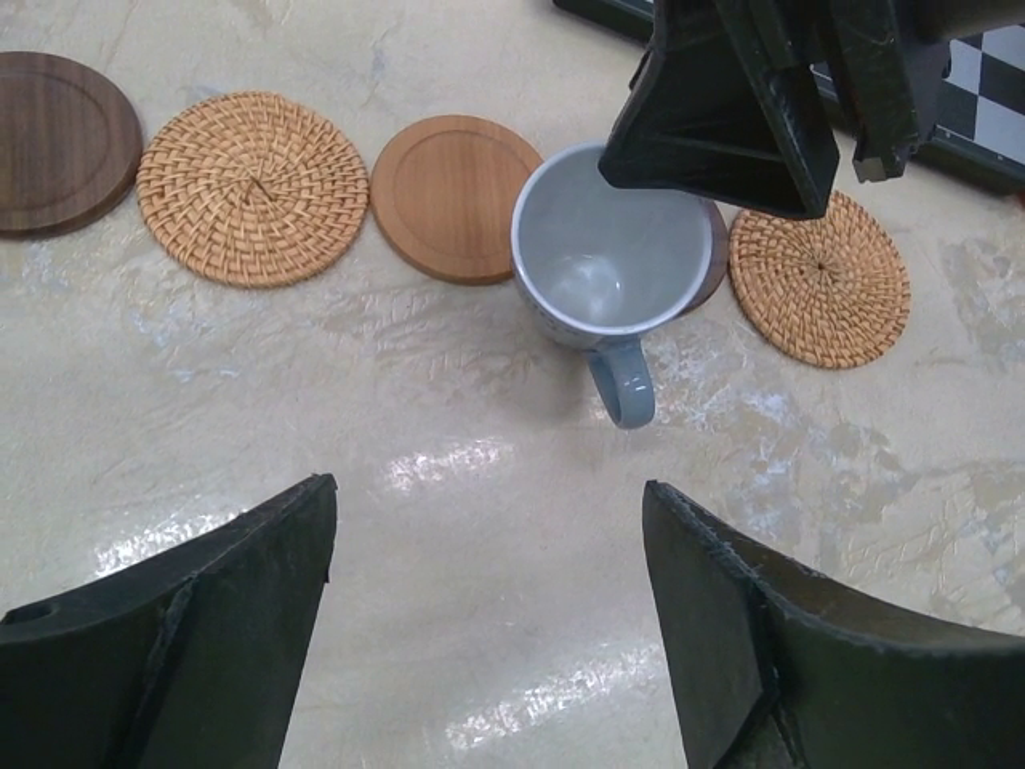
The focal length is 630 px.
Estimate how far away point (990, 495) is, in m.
0.322
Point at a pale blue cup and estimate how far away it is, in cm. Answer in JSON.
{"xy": [610, 260], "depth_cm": 25.7}
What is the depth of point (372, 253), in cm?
28.9
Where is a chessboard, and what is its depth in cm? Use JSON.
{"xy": [977, 143], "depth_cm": 35.9}
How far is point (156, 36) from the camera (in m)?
0.297
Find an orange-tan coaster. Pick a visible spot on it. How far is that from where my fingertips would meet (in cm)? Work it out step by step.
Where the fingertips would meet: at (488, 492), depth ≈ 14.8 cm
Orange-tan coaster: at (253, 191), depth ≈ 27.9 cm
Ahead = object depth - fingertip depth = 27.9 - 14.8 = 13.1 cm
Right of the fingertips ≈ -11.3 cm
Down from the fingertips ≈ -11.4 cm
Distance = √(ahead² + right² + down²) = √(13.1² + (-11.3)² + (-11.4)²) = 20.7 cm
